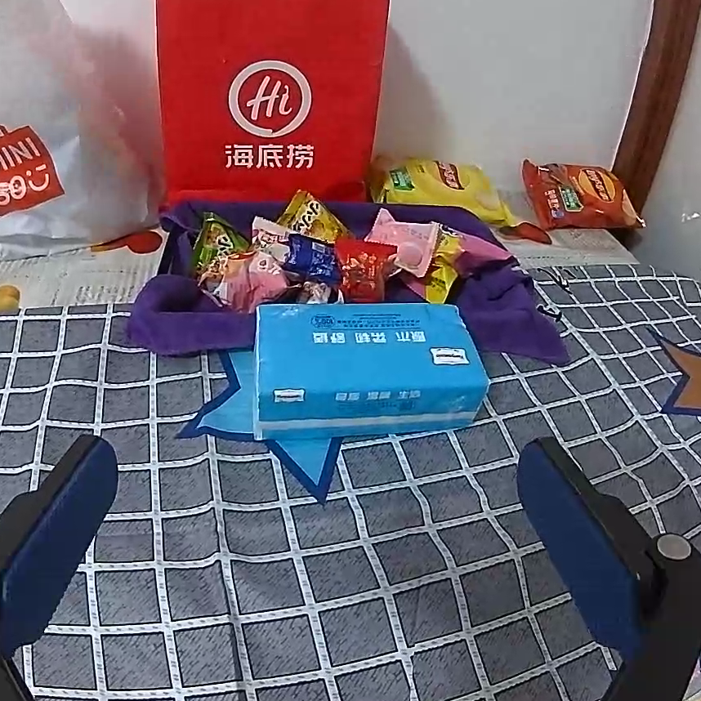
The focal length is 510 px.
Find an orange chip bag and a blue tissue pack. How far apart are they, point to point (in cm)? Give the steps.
Orange chip bag: pixel (574, 194), depth ~ 64.1 cm
Blue tissue pack: pixel (367, 369), depth ~ 32.3 cm
Gap in the image plane ~ 38.9 cm
Depth gap = 64.1 - 32.3 = 31.8 cm
Straight-line distance = sqrt(gap in the image plane**2 + depth gap**2) = sqrt(38.9**2 + 31.8**2) = 50.2 cm
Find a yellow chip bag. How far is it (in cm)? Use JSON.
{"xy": [440, 186], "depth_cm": 60.3}
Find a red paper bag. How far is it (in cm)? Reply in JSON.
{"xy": [272, 91], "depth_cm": 48.2}
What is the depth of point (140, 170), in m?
0.53
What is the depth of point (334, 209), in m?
0.56
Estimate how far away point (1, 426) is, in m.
0.32
